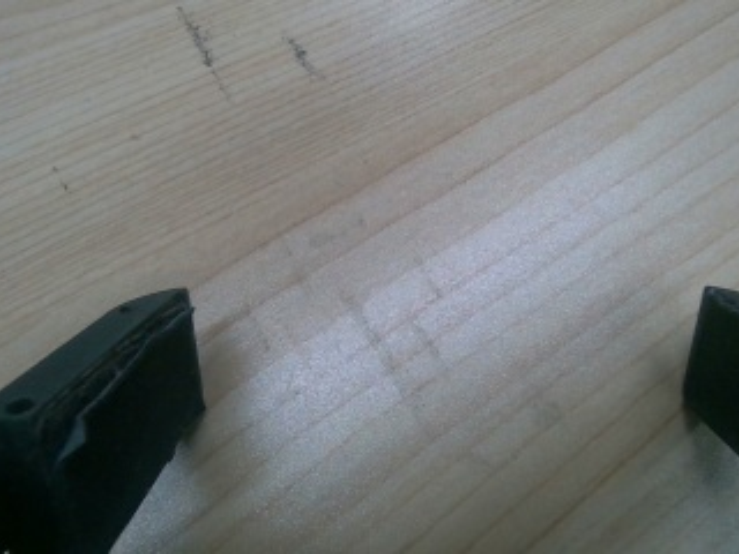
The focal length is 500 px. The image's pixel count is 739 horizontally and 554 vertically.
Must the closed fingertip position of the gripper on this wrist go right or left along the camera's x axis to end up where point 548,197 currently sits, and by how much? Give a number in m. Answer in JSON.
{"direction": "right", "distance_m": 0.027}

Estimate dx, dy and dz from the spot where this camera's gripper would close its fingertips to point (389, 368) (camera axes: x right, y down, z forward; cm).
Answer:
(-1.0, 1.1, -1.3)

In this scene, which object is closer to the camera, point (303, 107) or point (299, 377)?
point (299, 377)

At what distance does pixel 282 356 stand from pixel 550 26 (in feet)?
0.355

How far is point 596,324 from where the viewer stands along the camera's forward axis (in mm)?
101

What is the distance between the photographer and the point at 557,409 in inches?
3.78

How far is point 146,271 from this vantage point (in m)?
0.109

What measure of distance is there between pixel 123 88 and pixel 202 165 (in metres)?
0.032

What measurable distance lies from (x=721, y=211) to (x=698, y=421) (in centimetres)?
4.8

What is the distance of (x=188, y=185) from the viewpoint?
11.6cm

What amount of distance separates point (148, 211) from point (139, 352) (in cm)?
5.3

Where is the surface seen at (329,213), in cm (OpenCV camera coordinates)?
(-0.9, -1.4, 11.2)

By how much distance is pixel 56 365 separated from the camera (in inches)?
2.53

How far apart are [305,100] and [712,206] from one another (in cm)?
9.8

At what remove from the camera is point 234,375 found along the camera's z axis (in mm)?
101

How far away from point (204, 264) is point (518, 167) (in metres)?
0.074

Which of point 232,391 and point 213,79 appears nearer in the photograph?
point 232,391

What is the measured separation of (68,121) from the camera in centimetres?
12.4

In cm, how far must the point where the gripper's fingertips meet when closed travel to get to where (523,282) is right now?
2.1

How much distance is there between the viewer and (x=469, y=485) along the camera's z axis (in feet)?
0.302

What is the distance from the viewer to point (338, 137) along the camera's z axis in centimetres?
11.9

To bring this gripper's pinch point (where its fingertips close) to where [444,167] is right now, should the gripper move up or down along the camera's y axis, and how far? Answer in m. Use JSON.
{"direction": "up", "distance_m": 0.033}

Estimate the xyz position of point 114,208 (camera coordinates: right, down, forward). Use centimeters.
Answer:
(-5.7, -1.5, 11.5)

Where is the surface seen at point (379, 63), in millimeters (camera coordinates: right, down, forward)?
(3, -54, 127)

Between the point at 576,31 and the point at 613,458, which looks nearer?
the point at 613,458
